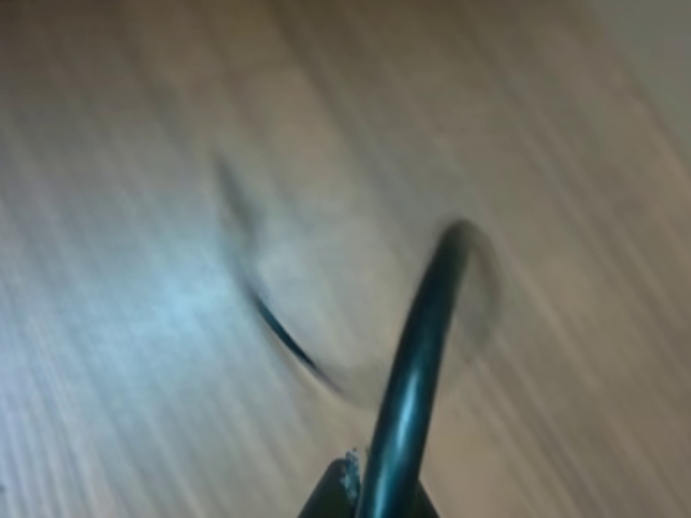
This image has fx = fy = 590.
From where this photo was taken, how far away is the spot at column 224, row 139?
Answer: Roughly 41.7 centimetres.
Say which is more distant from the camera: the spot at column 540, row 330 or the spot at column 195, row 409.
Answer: The spot at column 540, row 330.
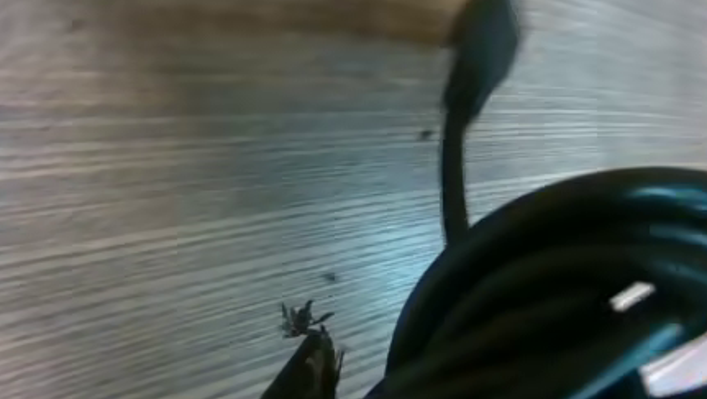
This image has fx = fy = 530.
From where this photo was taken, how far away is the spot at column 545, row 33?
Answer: Roughly 16.9 centimetres.
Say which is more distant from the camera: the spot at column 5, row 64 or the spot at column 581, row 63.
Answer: The spot at column 581, row 63.
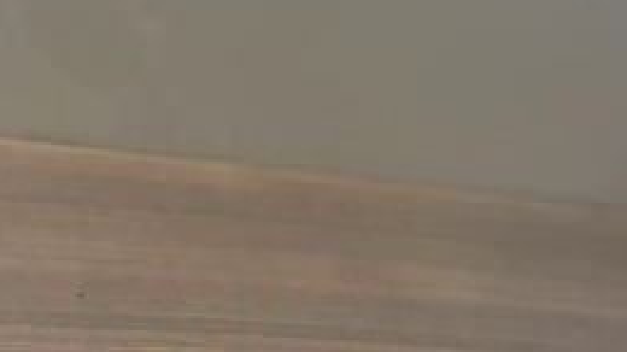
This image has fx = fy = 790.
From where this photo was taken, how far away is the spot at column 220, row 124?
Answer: Roughly 62.1 centimetres.
